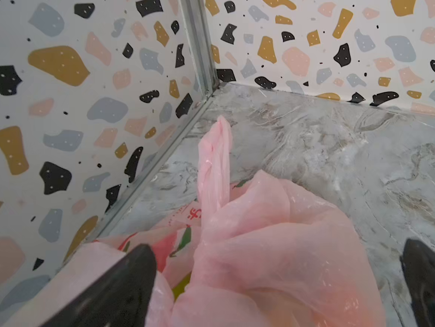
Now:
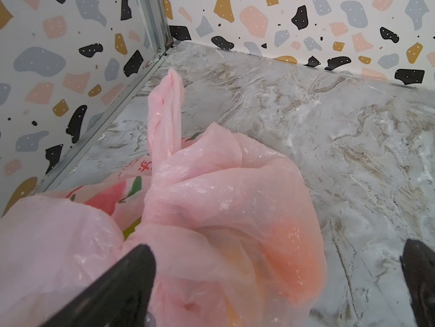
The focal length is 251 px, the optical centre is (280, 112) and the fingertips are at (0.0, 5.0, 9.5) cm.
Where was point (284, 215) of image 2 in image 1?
[340, 281]
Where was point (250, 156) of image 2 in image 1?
[298, 205]
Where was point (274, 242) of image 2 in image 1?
[329, 312]
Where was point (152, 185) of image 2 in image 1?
[202, 241]
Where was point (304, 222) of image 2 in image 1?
[362, 289]
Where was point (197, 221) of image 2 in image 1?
[246, 282]
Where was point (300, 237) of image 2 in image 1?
[358, 308]
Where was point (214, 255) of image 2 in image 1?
[264, 323]
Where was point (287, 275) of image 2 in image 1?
out of view
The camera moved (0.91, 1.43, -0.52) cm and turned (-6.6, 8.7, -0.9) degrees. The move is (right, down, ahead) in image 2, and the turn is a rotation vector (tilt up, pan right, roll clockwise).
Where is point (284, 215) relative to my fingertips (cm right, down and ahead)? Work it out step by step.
Match in image 1: (340, 281)
Lens distortion: small, but non-square pixels can throw off triangulation
Depth by eye ≈ 20.1 cm
Right of the camera ≈ 0.4 cm
Down from the camera ≈ 7.7 cm
Offset = (right, down, depth) - fingertips = (0.4, 7.7, 20.1) - (0.0, 5.0, 9.5) = (0.4, 2.7, 10.6) cm
If I closed now, would that point be between the fingertips? no
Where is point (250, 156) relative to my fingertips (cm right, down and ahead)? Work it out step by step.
Match in image 1: (298, 205)
Lens distortion: small, but non-square pixels can throw off triangulation
Depth by eye ≈ 25.0 cm
Right of the camera ≈ -2.9 cm
Down from the camera ≈ 4.0 cm
Offset = (right, down, depth) - fingertips = (-2.9, 4.0, 25.0) - (0.0, 5.0, 9.5) = (-2.9, -1.0, 15.5) cm
If I closed now, would that point be between the fingertips? no
